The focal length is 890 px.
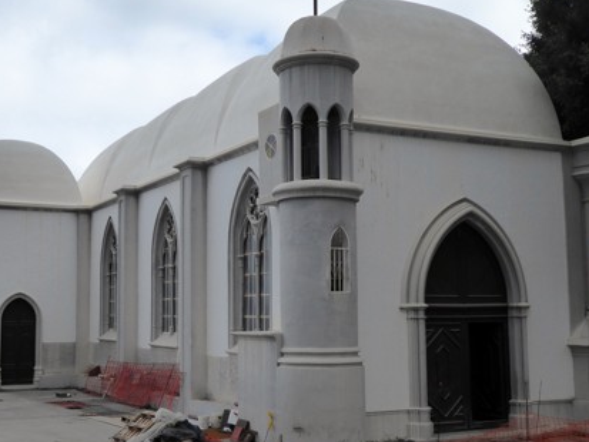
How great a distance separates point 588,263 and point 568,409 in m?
2.69

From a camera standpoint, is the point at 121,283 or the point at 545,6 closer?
the point at 545,6

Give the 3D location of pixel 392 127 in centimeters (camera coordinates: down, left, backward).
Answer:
(-155, -163, -1490)

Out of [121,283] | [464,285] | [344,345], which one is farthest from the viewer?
[121,283]

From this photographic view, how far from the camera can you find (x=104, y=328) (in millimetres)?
24559

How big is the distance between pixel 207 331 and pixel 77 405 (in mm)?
4224

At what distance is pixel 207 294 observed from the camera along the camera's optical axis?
18.3 metres

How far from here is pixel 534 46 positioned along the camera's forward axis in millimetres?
20250

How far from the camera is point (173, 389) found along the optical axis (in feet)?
62.9

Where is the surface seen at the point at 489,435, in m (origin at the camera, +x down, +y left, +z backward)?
(3.53, -3.21, -14.92)

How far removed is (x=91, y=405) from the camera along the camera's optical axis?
20410 mm

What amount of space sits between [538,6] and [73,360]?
616 inches

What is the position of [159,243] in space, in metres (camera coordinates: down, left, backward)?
(0.53, 3.25, -21.39)

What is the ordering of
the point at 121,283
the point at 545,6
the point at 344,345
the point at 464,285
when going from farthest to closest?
the point at 121,283, the point at 545,6, the point at 464,285, the point at 344,345

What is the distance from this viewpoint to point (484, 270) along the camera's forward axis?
16.1m

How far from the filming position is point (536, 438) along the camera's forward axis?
1494cm

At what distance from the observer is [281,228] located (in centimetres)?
1389

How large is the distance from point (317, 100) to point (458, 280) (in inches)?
169

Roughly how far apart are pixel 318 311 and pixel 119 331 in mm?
10118

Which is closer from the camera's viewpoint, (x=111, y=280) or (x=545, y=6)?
(x=545, y=6)

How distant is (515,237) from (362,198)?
326 cm

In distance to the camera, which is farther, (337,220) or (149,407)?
(149,407)

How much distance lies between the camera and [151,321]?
70.0ft
